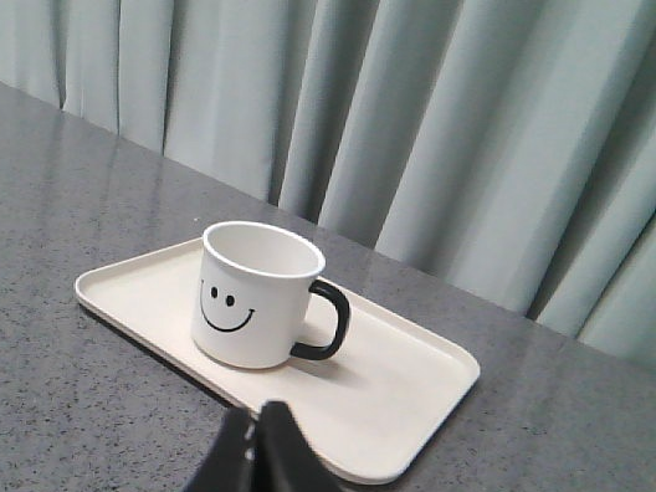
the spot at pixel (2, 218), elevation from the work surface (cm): 0.0
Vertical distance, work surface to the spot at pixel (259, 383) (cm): 0.0
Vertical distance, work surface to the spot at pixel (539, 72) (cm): 23.3
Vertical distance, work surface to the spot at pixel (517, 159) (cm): 15.0
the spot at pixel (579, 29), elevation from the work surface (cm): 27.7
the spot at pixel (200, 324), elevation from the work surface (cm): 2.8
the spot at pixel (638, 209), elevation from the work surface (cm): 14.4
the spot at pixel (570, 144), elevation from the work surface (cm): 18.1
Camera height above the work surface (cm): 27.1
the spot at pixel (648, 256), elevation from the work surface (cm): 10.6
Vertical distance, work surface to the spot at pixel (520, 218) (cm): 9.6
